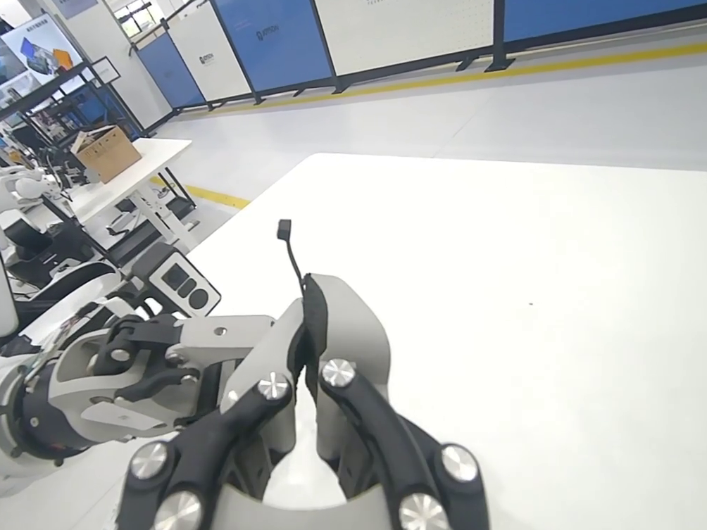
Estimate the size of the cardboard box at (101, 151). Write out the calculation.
True size ≈ 22.7 cm
Opposite edges: (84, 165), (125, 134)
Size in the image = √((125 − 84)² + (165 − 134)²) = 51 px
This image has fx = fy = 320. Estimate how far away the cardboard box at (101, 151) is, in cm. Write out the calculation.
Distance from the camera = focal length × true size / size in the image = 320 × 22.7 / 51 = 142.4 cm
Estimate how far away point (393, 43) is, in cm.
229.4
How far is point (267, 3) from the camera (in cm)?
265.2
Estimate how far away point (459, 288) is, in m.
0.339
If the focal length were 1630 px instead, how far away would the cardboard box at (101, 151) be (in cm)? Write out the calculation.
Distance from the camera = focal length × true size / size in the image = 1630 × 22.7 / 51 = 725.5 cm
